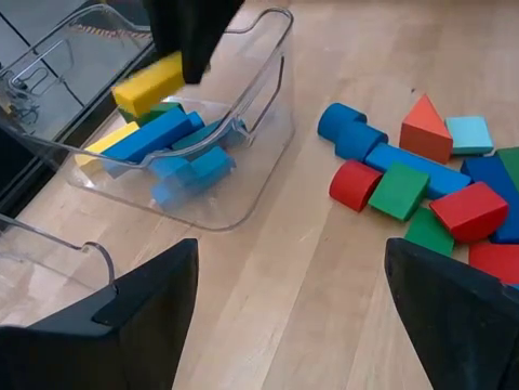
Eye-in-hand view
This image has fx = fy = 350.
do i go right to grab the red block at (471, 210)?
Yes.
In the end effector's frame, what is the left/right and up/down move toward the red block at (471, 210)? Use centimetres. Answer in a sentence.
Go 13.0 centimeters to the right and 3.0 centimeters down.
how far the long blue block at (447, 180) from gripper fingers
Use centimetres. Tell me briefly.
Looks like 19.5 centimeters.
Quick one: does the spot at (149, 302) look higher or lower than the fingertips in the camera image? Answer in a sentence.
In the camera image, the spot at (149, 302) appears lower than the fingertips.
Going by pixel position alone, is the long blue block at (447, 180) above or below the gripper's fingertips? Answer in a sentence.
The long blue block at (447, 180) appears above the gripper's fingertips in the picture.
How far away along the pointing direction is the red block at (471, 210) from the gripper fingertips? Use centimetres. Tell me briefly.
About 11.6 centimeters, forward only.
